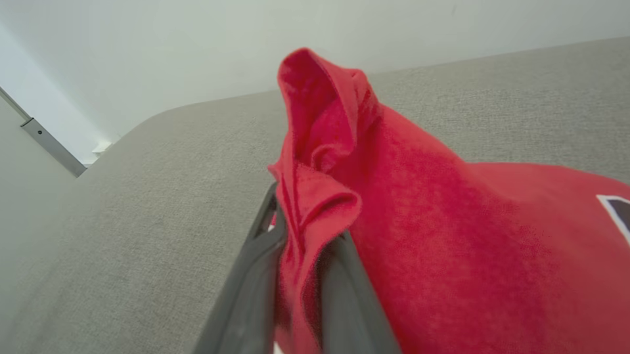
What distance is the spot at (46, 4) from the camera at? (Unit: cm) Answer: Around 73.8 centimetres
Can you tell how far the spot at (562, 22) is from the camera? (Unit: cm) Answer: Around 43.2 centimetres
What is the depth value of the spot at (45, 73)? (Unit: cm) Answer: Around 92.8 centimetres
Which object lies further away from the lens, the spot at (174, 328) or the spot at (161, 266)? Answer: The spot at (161, 266)
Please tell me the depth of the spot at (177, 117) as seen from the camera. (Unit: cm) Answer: Around 51.1 centimetres
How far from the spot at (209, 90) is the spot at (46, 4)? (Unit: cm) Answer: Around 44.8 centimetres
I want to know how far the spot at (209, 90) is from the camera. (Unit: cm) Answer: Around 74.4 centimetres
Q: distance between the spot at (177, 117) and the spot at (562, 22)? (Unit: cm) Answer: Around 57.3 centimetres
